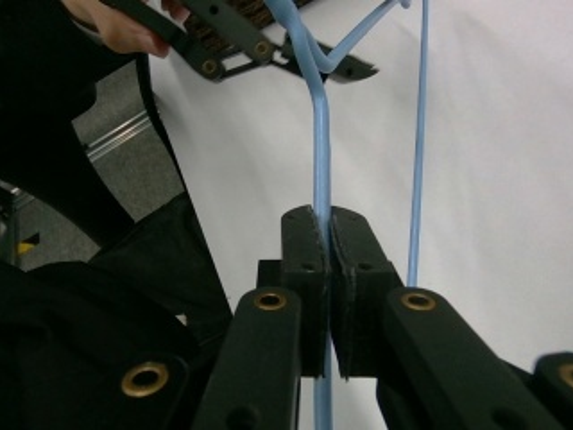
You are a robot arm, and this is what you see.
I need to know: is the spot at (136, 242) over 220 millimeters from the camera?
yes

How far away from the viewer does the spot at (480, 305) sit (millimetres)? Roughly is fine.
approx. 198 millimeters

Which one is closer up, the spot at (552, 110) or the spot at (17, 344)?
the spot at (552, 110)

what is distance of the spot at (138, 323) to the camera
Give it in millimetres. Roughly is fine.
approx. 320 millimeters

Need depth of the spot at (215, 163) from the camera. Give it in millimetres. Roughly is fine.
approx. 301 millimeters

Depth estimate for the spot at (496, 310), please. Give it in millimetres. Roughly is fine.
approx. 195 millimeters

